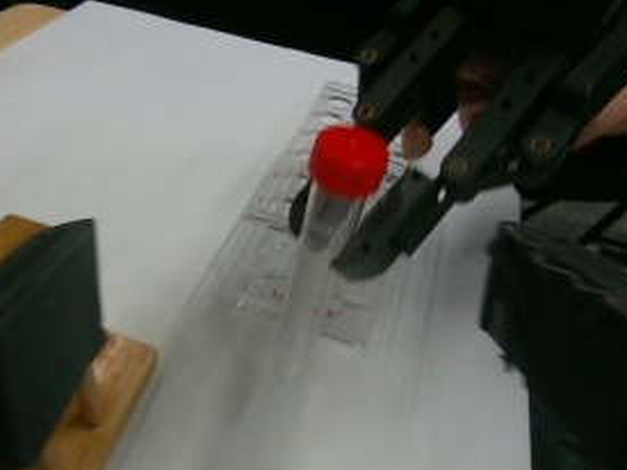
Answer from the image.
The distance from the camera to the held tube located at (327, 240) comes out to 15 centimeters.
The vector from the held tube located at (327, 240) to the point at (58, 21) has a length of 52 centimeters.
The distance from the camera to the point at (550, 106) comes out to 15 centimeters.
